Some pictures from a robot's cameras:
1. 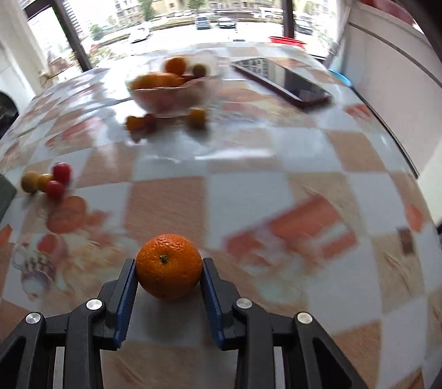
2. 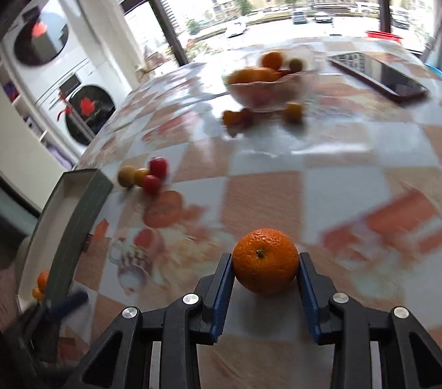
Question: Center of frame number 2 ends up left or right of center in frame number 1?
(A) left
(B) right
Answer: (A) left

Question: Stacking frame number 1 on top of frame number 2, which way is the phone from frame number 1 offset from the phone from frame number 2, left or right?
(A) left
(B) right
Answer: (A) left

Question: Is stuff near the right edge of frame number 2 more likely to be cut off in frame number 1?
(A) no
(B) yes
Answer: (A) no

